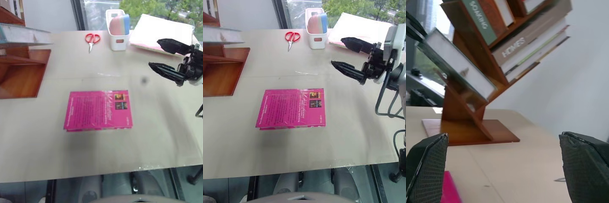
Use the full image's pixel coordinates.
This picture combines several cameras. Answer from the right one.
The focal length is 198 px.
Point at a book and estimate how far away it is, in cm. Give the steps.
Pixel: (456, 61)
Opposite edges: (426, 37), (488, 96)
Span in the image = sqrt((488 - 426)^2 + (96 - 37)^2) = 86 px
Real span: about 18.9 cm
Distance from the camera = focal length * real span / span in the image = 198 * 18.9 / 86 = 43.5 cm
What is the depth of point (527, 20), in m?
0.399
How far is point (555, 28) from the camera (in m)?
0.440
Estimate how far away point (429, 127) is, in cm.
58.1
